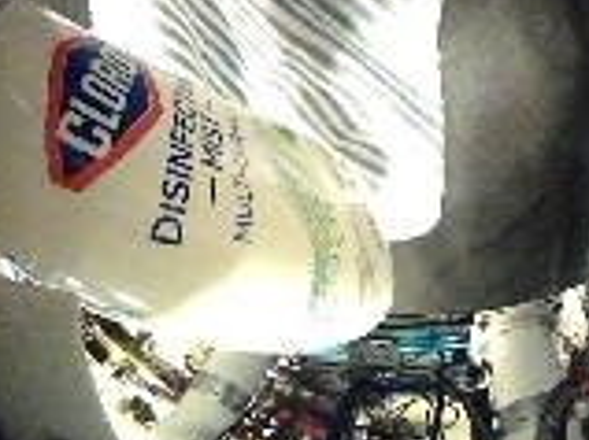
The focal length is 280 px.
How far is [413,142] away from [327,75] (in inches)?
2.41

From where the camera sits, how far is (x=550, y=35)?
0.310ft

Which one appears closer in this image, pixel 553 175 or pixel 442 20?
pixel 442 20

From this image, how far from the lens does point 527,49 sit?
107 mm

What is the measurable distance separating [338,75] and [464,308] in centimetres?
25.4

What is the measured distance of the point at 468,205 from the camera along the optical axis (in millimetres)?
187

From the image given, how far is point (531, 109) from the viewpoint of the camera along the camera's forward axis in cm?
12.8

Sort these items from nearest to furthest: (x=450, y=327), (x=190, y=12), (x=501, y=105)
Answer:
(x=501, y=105) < (x=190, y=12) < (x=450, y=327)

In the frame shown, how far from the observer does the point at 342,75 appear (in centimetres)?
11.4

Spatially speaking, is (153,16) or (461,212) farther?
(461,212)

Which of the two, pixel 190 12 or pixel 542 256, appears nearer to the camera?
pixel 190 12

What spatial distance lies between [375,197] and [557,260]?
0.18m

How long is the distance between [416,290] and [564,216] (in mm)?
145

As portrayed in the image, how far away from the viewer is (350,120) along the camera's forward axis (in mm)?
140

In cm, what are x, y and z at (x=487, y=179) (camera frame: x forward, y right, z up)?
(16.9, 13.3, 1.8)

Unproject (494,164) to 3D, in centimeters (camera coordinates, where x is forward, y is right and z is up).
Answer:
(16.1, 13.6, 2.8)

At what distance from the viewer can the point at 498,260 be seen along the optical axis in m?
0.21

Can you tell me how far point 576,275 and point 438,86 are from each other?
228 mm

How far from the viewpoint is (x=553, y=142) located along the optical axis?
0.13 metres

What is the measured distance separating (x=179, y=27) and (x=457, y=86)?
0.618ft

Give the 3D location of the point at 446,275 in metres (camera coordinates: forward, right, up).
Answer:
(0.235, 0.126, -0.058)

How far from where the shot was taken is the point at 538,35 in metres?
0.10

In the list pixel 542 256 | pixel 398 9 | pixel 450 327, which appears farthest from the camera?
pixel 450 327
